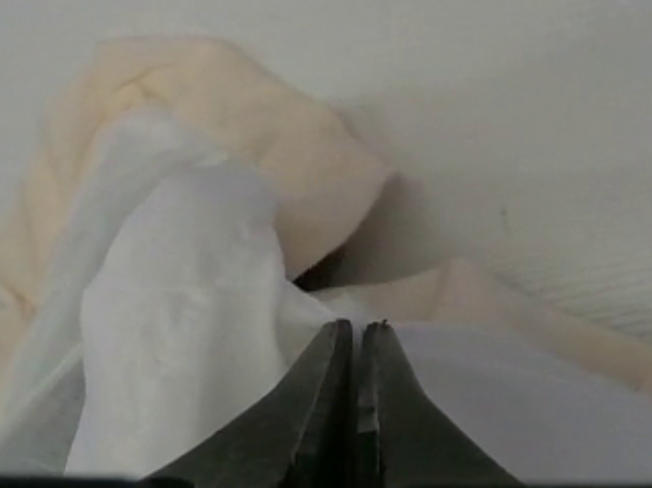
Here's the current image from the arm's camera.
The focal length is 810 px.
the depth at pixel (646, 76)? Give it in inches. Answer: 11.5
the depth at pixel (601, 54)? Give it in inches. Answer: 11.8
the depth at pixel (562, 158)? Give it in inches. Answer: 11.7
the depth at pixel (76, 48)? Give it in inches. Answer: 14.6
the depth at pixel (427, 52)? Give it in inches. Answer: 12.6
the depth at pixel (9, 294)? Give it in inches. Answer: 13.9
